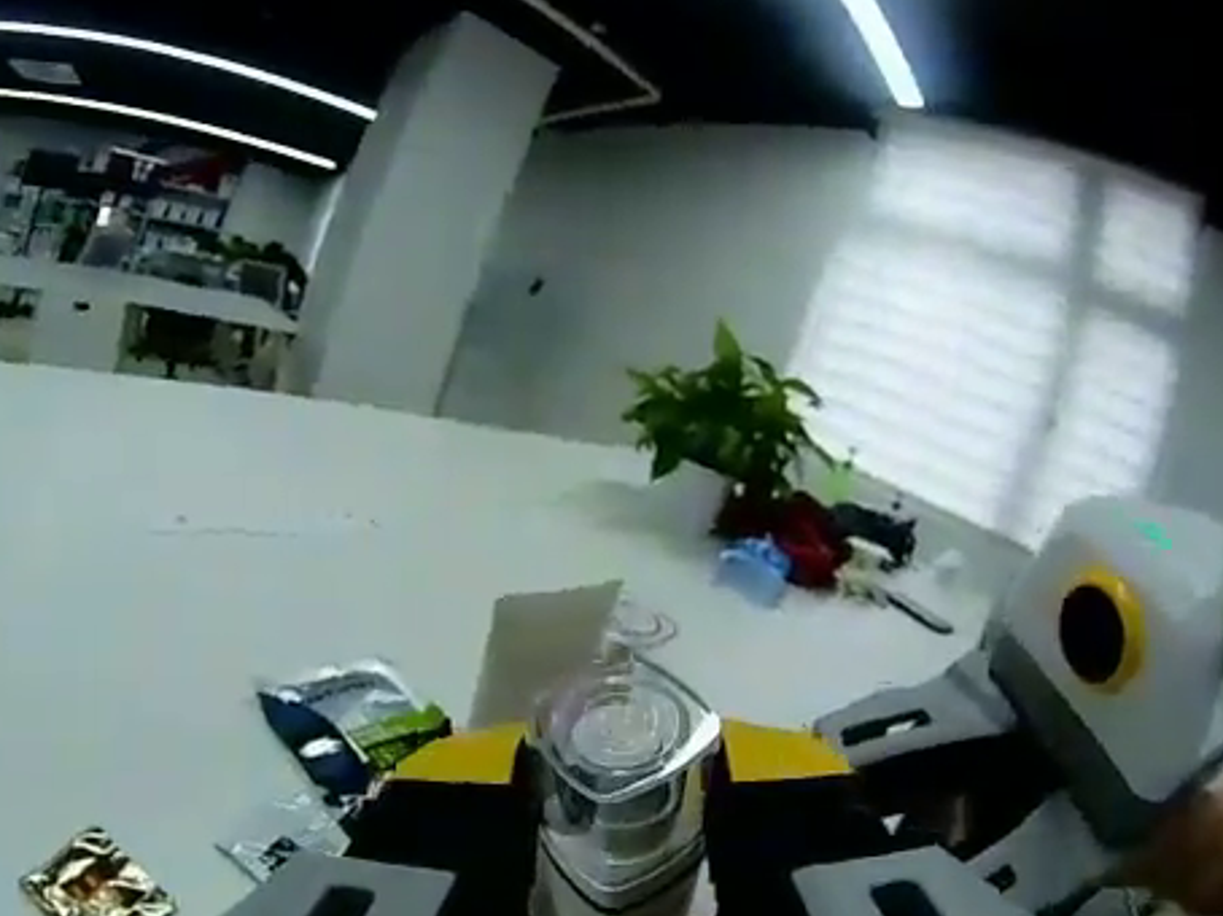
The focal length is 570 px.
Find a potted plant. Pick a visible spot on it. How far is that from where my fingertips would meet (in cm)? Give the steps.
Where the fingertips would meet: at (592, 704), depth ≈ 12.4 cm
Potted plant: at (723, 429), depth ≈ 93.2 cm
Forward = object depth - fingertip depth = 93.2 - 12.4 = 80.8 cm
Right of the fingertips ≈ 20.1 cm
Down from the fingertips ≈ -14.0 cm
Total distance = √(forward² + right² + down²) = √(80.8² + 20.1² + (-14.0)²) = 84.4 cm
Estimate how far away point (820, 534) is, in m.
1.034
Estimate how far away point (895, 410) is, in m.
2.098
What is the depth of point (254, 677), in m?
0.315
